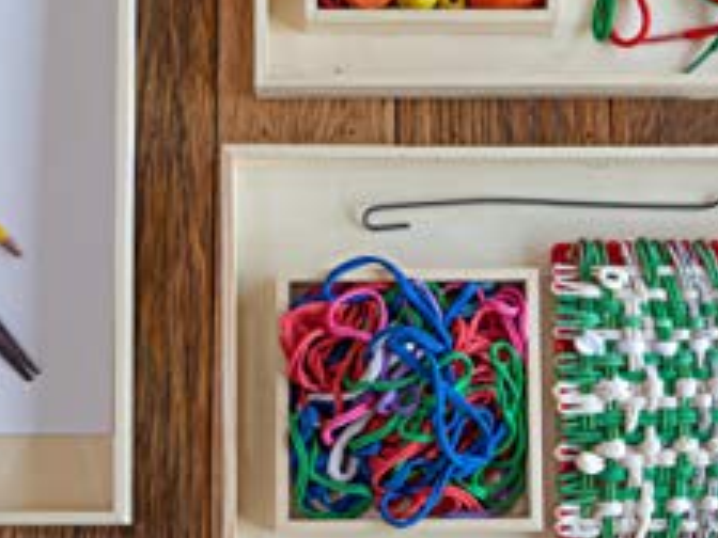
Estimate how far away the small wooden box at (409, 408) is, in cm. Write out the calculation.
Endpoints: (392, 261), (393, 527)
Actual size ≈ 16.4 cm
Size in the image = sqrt((393 - 392)^2 + (527 - 261)^2) = 266 px
Focal length ≈ 1410 px
Depth = focal length * actual size / size in the image = 1410 * 16.4 / 266 = 86.9 cm
